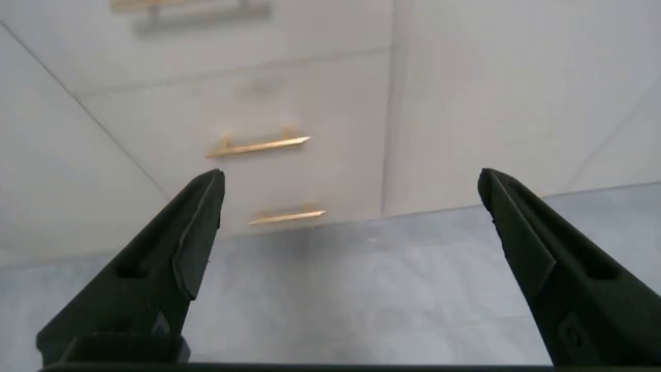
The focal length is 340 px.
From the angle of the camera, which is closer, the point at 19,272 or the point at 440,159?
the point at 440,159

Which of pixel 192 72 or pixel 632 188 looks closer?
pixel 192 72

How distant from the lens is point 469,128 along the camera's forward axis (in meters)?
0.58

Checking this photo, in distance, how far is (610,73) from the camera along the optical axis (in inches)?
20.69

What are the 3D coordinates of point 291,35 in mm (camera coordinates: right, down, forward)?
(-44, -177, 397)

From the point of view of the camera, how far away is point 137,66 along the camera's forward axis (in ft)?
1.32

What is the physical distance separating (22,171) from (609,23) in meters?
0.88

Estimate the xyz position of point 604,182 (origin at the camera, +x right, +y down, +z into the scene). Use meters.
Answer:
(0.691, -0.009, 0.839)

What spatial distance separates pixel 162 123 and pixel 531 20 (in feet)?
1.68

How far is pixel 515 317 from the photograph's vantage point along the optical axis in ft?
2.49

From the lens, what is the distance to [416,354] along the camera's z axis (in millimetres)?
745

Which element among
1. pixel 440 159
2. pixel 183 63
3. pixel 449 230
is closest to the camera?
pixel 183 63

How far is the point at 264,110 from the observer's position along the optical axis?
48.7cm

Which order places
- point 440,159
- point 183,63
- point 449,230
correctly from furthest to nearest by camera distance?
point 449,230
point 440,159
point 183,63

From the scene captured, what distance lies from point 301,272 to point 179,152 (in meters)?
0.44

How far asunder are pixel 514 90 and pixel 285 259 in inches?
24.50

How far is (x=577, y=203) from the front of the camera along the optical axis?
86.9cm

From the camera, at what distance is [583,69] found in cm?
50.9

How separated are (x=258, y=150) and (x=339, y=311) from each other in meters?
0.45

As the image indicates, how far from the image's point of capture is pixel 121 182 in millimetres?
578

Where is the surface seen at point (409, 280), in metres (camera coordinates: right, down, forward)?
(0.193, 0.227, 0.809)

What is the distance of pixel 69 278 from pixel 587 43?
4.047 feet

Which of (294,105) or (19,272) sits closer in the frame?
(294,105)
